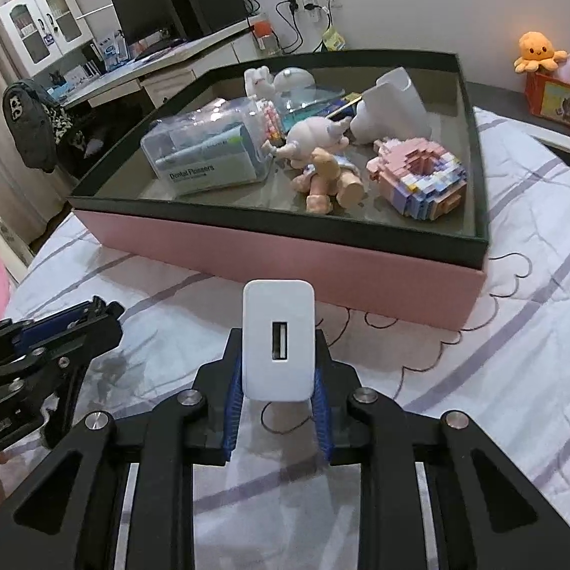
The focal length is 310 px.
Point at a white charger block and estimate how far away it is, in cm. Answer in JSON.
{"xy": [278, 335], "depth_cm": 9.7}
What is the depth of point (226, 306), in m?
0.172
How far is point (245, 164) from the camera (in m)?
0.210
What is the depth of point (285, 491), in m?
0.103
